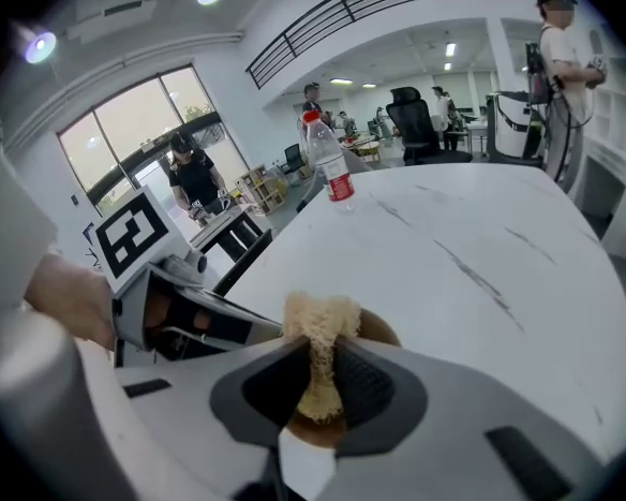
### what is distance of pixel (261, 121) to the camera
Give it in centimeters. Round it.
355 cm

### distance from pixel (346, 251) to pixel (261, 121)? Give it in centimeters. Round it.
493 cm

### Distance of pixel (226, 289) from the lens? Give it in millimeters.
585 mm

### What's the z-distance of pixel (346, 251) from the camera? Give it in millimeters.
273 mm

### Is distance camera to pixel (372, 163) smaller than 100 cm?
Nope

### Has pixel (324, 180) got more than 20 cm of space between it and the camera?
Yep

